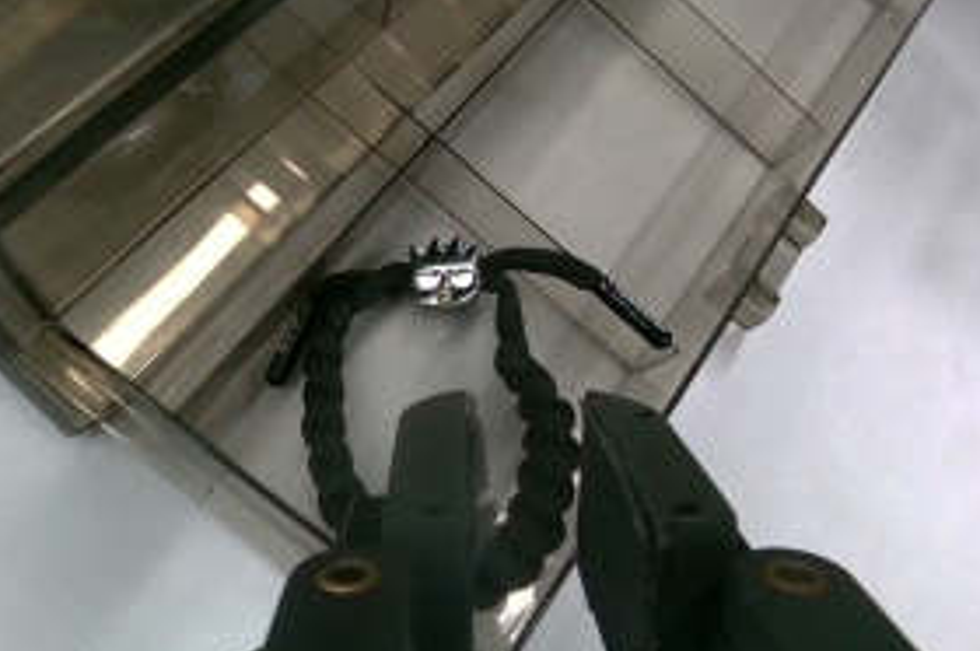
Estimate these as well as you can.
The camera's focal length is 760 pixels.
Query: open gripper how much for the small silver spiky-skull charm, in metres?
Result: 0.013 metres
